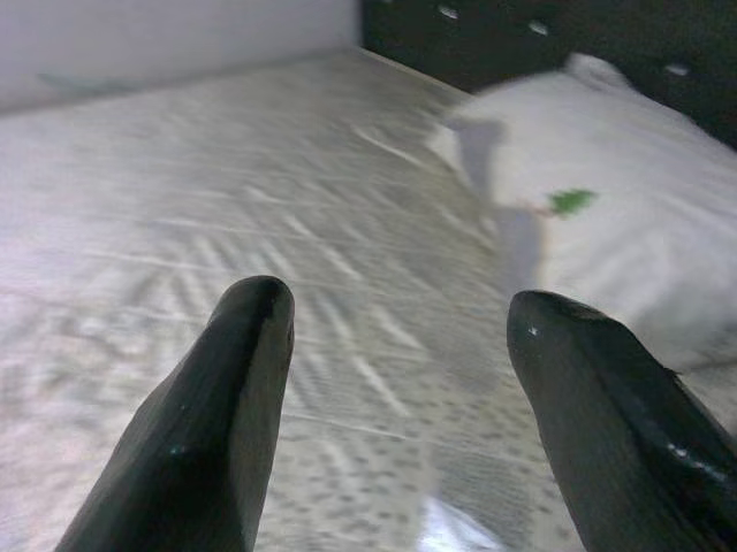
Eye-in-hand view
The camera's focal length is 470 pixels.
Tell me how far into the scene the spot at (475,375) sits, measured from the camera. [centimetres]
49.8 centimetres
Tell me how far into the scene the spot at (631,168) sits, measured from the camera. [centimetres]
51.9 centimetres
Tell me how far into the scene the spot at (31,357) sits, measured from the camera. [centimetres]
53.4 centimetres
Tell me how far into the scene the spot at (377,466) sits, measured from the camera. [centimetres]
42.3 centimetres
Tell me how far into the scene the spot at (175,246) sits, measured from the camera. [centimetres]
68.8 centimetres
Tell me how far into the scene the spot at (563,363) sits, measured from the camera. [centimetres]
8.0 centimetres
